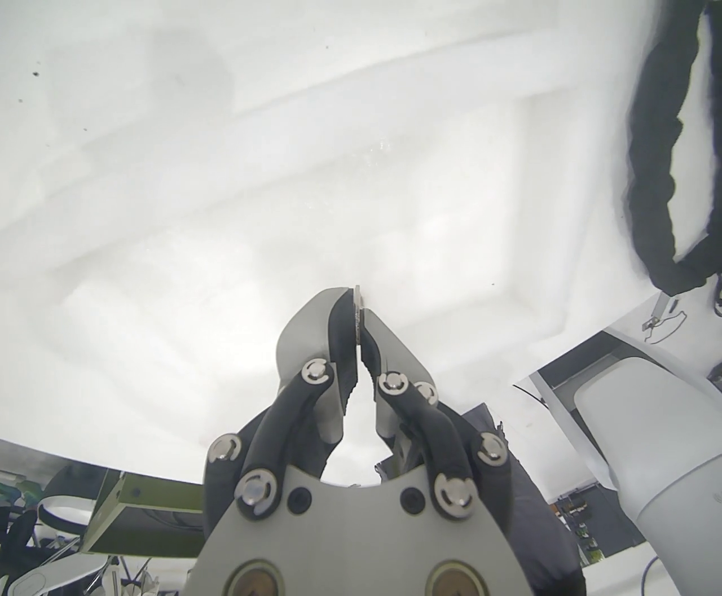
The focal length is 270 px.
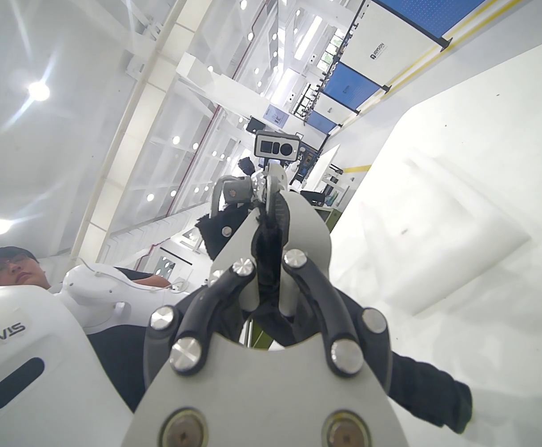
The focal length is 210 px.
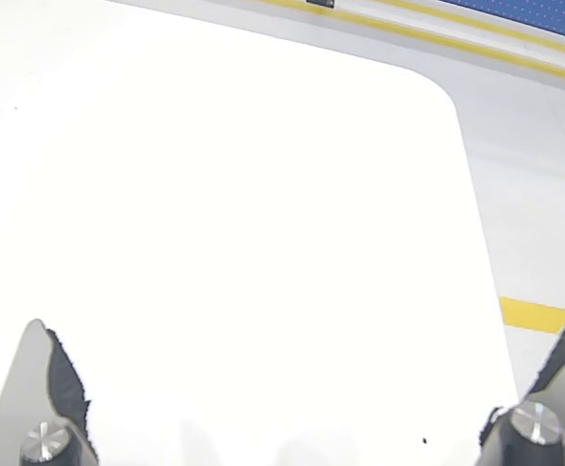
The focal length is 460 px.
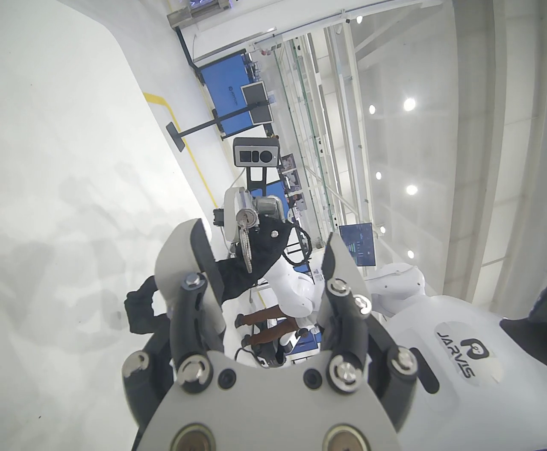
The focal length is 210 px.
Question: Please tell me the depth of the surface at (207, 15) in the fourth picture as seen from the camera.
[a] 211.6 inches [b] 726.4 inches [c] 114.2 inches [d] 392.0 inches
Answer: [c] 114.2 inches

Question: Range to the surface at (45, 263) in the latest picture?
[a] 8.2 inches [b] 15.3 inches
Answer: [a] 8.2 inches

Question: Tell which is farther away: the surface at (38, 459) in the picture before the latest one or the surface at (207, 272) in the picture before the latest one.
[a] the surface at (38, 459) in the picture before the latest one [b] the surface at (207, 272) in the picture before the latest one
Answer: [b] the surface at (207, 272) in the picture before the latest one

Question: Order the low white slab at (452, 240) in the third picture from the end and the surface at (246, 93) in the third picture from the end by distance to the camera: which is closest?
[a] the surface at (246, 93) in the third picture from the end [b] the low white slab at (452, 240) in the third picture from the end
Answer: [b] the low white slab at (452, 240) in the third picture from the end

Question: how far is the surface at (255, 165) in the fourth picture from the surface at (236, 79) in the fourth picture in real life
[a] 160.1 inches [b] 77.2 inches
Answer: [a] 160.1 inches

